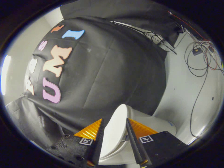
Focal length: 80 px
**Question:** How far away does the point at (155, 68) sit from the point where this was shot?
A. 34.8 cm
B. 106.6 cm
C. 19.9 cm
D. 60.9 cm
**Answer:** D.

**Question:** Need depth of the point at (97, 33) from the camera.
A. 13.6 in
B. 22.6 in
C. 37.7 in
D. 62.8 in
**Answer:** B.

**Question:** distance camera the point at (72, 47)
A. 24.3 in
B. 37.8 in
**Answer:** A.

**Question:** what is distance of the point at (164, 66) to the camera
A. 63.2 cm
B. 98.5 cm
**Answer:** A.

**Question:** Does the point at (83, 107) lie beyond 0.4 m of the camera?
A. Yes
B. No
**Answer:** A.

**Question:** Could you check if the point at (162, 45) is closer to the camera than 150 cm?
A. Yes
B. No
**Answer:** A.

